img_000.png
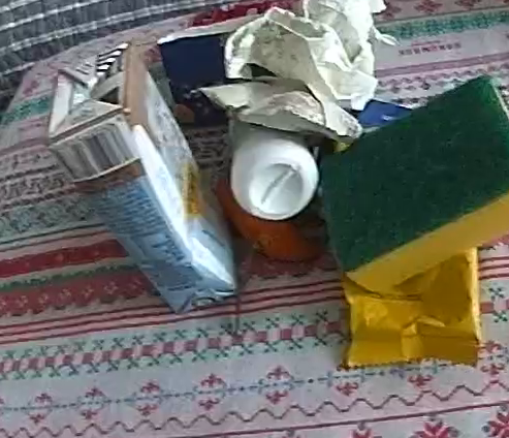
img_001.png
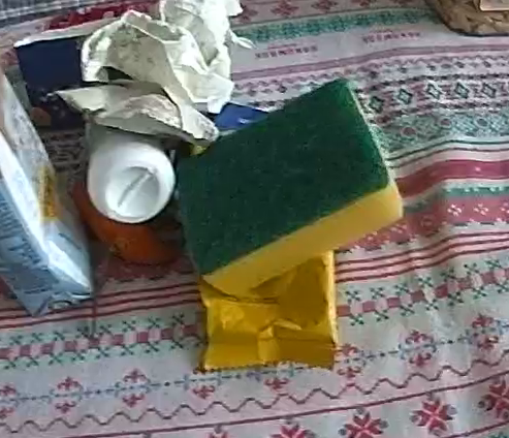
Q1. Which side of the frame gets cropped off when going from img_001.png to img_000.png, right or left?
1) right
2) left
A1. 1)

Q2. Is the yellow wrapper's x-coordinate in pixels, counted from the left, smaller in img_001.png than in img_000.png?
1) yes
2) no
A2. 1)

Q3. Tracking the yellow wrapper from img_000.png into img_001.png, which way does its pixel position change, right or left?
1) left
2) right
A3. 1)

